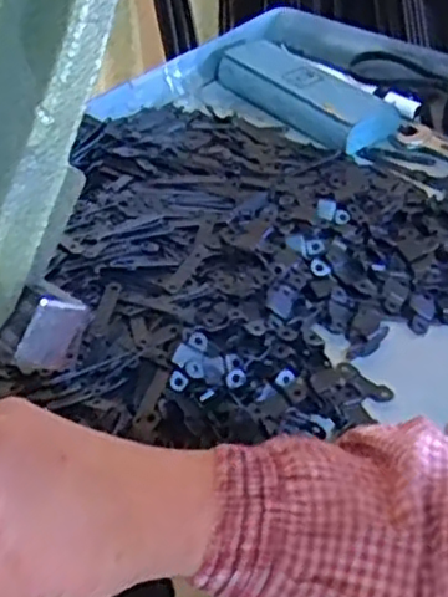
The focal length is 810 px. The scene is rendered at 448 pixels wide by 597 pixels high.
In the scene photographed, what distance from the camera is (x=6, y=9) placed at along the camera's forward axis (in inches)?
7.72

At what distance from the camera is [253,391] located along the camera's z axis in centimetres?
44.0

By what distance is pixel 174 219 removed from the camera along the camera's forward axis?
543 millimetres

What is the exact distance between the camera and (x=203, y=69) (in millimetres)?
705

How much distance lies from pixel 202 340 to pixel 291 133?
276 millimetres

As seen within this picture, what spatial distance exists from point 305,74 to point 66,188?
0.508m

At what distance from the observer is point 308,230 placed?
54.4 centimetres

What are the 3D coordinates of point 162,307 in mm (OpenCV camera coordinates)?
(-36, 5, 476)

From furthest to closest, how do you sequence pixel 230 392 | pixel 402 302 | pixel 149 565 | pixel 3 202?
1. pixel 402 302
2. pixel 230 392
3. pixel 149 565
4. pixel 3 202

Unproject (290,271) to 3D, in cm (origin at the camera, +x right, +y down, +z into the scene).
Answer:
(4.0, -1.7, 50.8)

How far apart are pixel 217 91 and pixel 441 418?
376 mm

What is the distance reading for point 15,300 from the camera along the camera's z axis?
20.9 centimetres

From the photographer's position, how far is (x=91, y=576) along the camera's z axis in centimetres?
29.0

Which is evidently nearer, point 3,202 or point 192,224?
point 3,202

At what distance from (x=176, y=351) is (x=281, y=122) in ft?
0.975

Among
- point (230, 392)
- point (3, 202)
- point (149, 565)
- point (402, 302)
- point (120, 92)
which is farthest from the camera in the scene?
point (120, 92)

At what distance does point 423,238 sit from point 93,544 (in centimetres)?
33.7

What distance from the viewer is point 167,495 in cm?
30.4

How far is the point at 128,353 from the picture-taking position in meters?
0.451

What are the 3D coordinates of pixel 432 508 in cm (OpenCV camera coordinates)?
(7.6, 7.6, 31.3)

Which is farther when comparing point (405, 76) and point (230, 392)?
point (405, 76)

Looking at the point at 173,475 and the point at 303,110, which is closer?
the point at 173,475

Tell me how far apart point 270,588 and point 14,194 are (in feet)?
0.592
